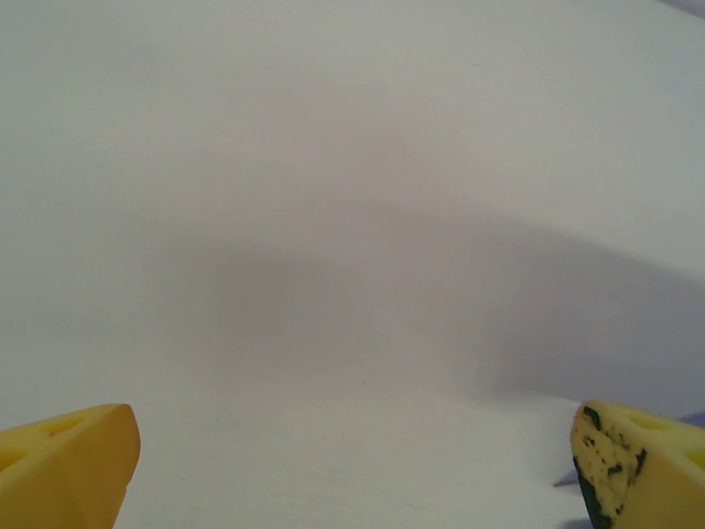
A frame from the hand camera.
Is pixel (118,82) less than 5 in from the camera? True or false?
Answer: false
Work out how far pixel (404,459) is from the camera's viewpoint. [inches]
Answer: I'd say 8.0 in.
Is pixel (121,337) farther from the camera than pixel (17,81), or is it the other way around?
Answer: I'd go with pixel (17,81).
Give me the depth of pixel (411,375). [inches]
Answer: 8.6 in, roughly.
